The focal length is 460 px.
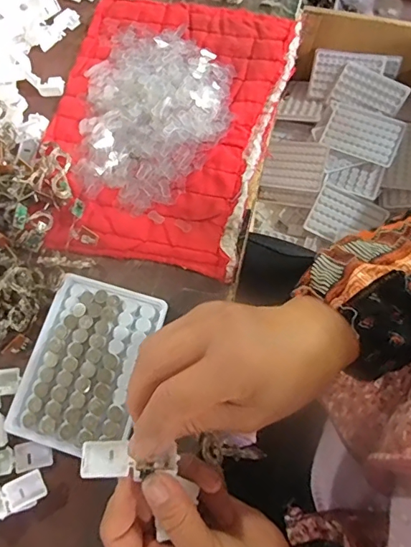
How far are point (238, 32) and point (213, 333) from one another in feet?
1.222

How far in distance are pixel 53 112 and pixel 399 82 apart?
2.124 feet

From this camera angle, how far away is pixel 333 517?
0.434 m

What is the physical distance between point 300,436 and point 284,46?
0.437m

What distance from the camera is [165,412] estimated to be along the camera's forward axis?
0.244 meters

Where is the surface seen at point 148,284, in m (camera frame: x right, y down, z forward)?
(-0.051, 0.007, 0.412)

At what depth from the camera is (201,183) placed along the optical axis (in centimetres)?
43.2

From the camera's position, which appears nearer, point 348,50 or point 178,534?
point 178,534

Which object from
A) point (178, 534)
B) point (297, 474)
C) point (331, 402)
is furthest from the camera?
point (297, 474)

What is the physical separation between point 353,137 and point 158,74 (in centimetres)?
48.7

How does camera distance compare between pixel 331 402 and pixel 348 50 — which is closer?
pixel 331 402

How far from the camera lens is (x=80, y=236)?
1.339ft

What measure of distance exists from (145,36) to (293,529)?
0.504 m

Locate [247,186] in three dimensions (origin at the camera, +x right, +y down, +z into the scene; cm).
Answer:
(4.0, -8.6, 43.4)

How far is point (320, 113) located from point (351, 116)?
0.056 meters

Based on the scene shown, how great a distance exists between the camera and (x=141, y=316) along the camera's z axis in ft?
1.287

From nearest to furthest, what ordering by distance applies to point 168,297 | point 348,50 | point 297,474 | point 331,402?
point 168,297, point 331,402, point 297,474, point 348,50

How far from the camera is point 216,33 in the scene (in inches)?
18.70

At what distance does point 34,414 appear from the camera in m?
0.367

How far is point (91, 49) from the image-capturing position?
466 mm

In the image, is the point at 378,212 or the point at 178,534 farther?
the point at 378,212

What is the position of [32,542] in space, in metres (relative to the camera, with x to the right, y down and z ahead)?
(-0.129, 0.194, 0.364)

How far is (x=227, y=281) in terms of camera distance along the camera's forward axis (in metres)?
0.410
